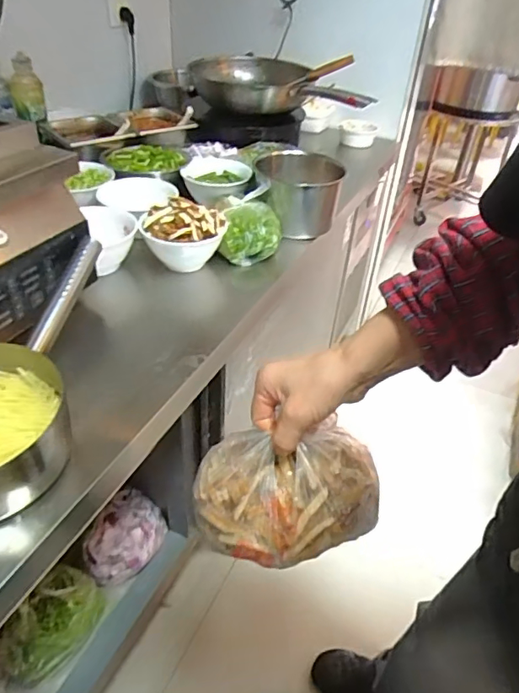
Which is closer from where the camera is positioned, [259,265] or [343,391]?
[343,391]

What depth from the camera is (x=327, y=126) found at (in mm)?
1505

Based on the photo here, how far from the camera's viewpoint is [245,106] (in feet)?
3.925

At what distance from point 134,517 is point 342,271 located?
33.77 inches

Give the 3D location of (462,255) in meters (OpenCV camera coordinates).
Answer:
(0.154, -0.069, 0.384)

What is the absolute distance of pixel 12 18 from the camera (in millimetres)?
1172

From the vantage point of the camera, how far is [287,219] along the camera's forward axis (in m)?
0.950

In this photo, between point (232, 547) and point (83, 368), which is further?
point (83, 368)

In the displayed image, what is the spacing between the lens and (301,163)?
102.7 centimetres

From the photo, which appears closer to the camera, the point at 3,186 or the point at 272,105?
the point at 3,186

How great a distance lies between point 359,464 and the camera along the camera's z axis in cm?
46.4

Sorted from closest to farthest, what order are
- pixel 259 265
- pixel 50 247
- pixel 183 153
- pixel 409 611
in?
pixel 50 247
pixel 259 265
pixel 183 153
pixel 409 611

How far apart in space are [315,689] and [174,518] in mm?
469

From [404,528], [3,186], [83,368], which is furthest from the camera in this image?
[404,528]

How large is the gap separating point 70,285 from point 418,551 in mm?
1238

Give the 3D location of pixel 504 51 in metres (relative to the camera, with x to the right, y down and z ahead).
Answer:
(0.659, -0.793, 1.359)

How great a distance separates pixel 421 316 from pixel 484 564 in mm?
373

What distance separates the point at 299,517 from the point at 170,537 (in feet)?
2.474

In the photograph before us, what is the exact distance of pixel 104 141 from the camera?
3.457 feet

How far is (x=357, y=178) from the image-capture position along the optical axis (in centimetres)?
132.5

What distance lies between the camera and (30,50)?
4.124ft

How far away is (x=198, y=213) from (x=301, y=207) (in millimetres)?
236

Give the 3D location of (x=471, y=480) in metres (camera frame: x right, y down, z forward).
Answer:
(0.663, 0.418, 1.577)
